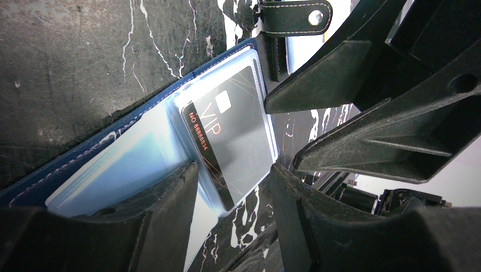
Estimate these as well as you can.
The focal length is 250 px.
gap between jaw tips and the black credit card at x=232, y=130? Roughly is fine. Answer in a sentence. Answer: The black credit card at x=232, y=130 is 23 millimeters away.
